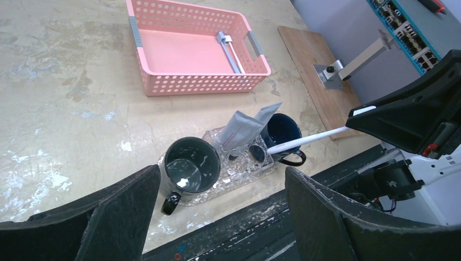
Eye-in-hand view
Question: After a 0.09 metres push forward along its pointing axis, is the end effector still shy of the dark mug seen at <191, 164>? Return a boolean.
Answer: True

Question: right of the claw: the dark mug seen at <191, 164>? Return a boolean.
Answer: False

